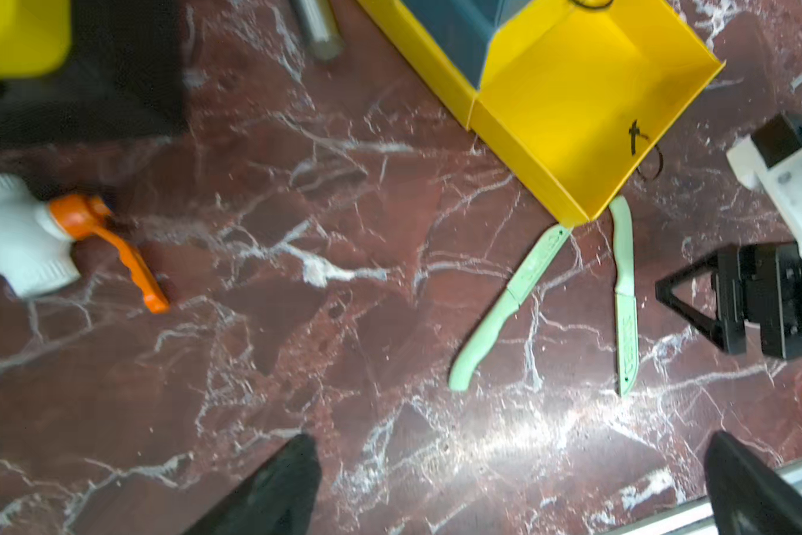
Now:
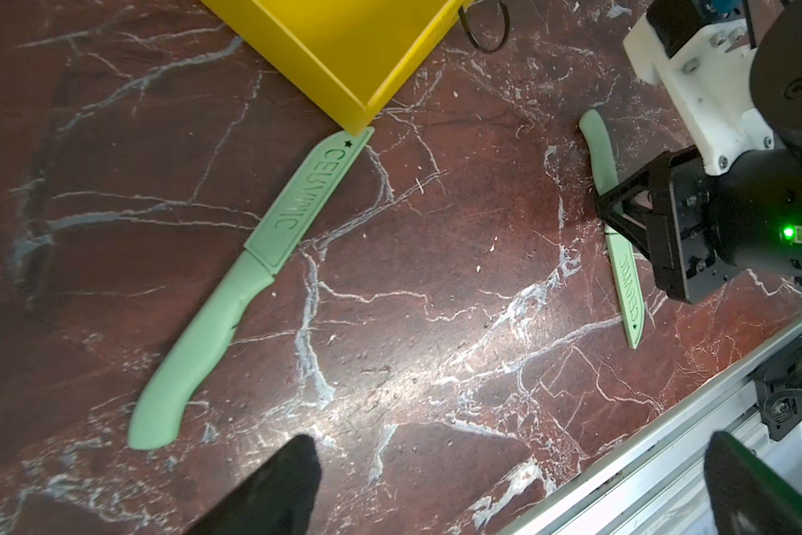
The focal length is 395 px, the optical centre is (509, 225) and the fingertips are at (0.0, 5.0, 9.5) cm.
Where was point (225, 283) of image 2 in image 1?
[496, 307]
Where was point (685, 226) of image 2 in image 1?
[783, 294]
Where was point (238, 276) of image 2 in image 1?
[502, 303]
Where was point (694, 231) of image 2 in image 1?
[788, 300]
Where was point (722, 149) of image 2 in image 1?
out of view
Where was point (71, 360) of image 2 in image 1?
[428, 337]
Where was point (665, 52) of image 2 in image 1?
[765, 165]
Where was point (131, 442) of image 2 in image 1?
[451, 386]
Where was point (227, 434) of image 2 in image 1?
[487, 395]
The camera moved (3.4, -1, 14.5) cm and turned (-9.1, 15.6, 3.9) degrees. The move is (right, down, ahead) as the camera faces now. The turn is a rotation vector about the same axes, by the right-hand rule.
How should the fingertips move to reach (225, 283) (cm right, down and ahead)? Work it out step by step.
Same point in image 1: (496, 307)
Lens distortion: small
Without the rotation = (496, 307) rotated by (9.1, -15.6, -3.9) degrees = (390, 249)
Disparity in x = 390 − 225 = 165 px
Pixels from centre = 390 − 509 = -119 px
Depth = (focal length × move right − pixels from centre × move ahead) / disparity = (395 × 3.4 − (-119) × 14.5) / 165 = (1343 − (-1725.5)) / 165 = 3068.5 / 165 = 18.6 cm
Right of the camera ≈ -13.4 cm
Down from the camera ≈ 2.5 cm
From the fingertips = (right, down, depth) − fingertips = (-13.4, 2.5, 18.6) − (0.0, 5.0, 9.5) = (-13.4, -2.5, 9.1) cm
Between the fingers? no
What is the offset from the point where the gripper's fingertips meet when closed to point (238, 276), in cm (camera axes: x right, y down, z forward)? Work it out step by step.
Same point in image 1: (502, 303)
Lens distortion: small
Without the rotation = (502, 303) rotated by (9.1, -15.6, -3.9) degrees = (396, 245)
Disparity in x = 396 − 238 = 158 px
Pixels from centre = 396 − 509 = -113 px
Depth = (focal length × move right − pixels from centre × move ahead) / disparity = (395 × 3.4 − (-113) × 14.5) / 158 = (1343 − (-1638.5)) / 158 = 2981.5 / 158 = 18.9 cm
Right of the camera = (x − centre x) × depth / focal length = (238 − 509) × 18.9 / 395 = -13.0 cm
Down from the camera = (y − centre y) × depth / focal length = (276 − 225) × 18.9 / 395 = 2.4 cm
From the fingertips = (right, down, depth) − fingertips = (-13.0, 2.4, 18.9) − (0.0, 5.0, 9.5) = (-13.0, -2.6, 9.4) cm
Between the fingers? no
